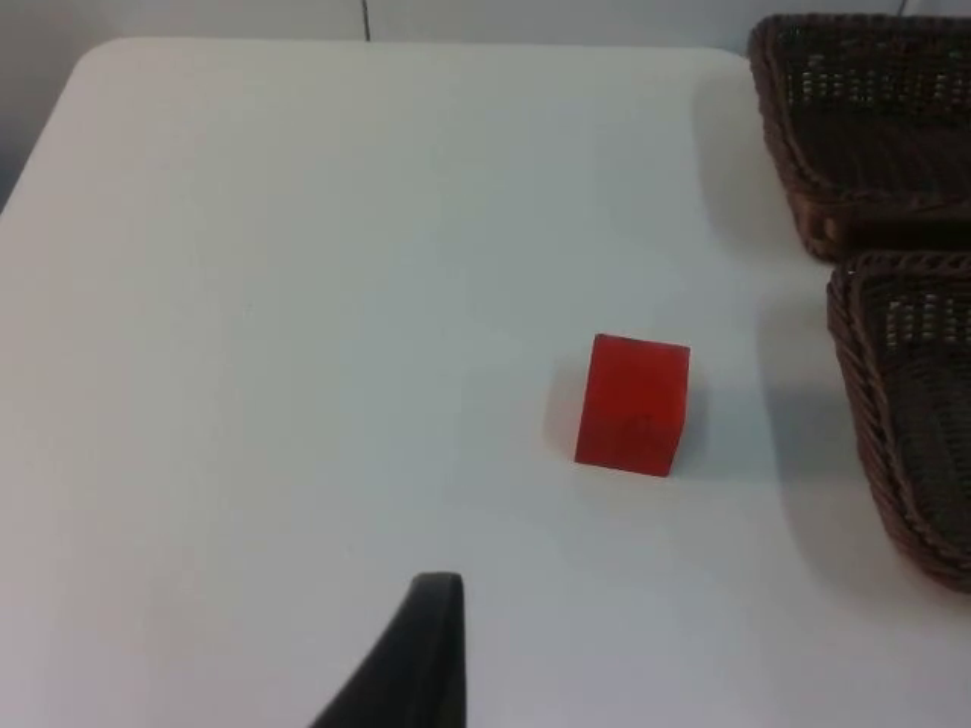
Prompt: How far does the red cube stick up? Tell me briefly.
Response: Its top is 4.9 centimetres up.

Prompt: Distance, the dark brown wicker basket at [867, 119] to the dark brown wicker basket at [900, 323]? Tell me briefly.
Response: It's about 19.9 centimetres.

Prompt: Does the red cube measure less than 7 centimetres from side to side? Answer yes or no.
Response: Yes

